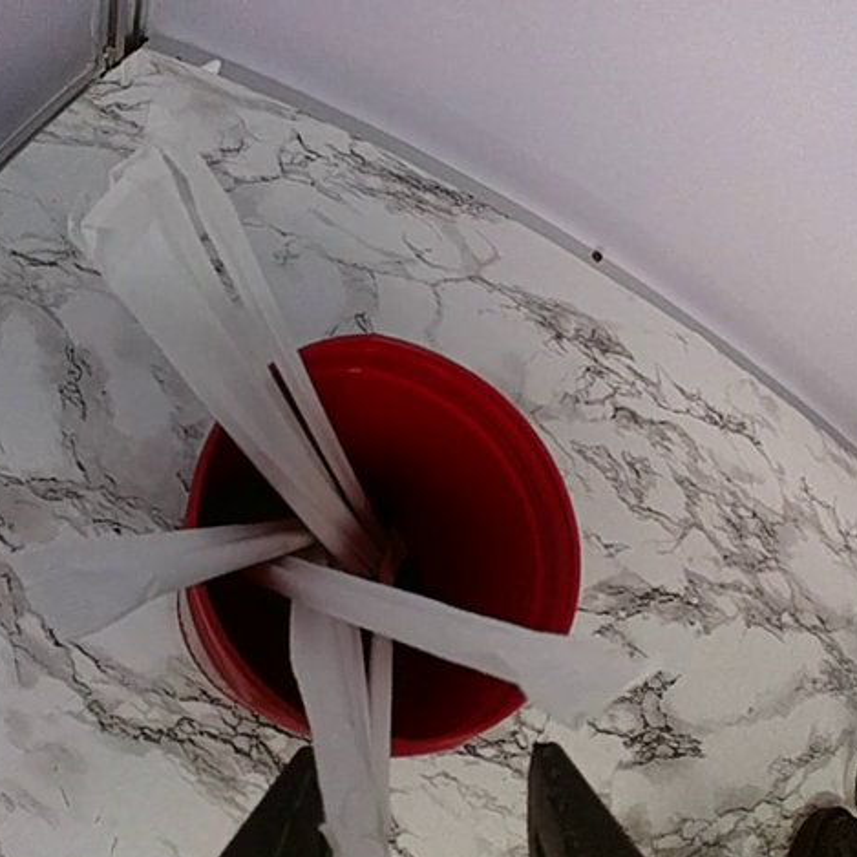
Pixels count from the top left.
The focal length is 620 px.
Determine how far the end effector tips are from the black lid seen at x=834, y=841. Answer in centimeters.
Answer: 44.2 centimeters
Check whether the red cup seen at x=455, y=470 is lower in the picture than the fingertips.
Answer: no
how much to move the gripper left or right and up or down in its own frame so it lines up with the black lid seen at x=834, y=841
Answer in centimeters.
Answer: 29.9 centimeters to the right, 30.6 centimeters down
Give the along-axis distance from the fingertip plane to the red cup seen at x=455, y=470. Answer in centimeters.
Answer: 11.4 centimeters
